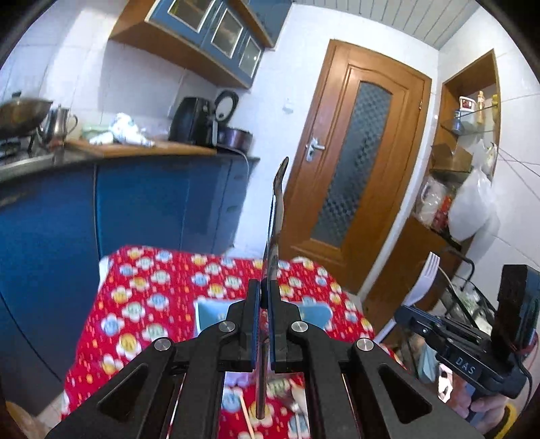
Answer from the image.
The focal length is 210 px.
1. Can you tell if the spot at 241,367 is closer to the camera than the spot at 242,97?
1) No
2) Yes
2) Yes
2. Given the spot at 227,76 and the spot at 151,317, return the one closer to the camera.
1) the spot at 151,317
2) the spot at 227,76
1) the spot at 151,317
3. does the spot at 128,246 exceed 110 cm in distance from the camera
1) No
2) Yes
1) No
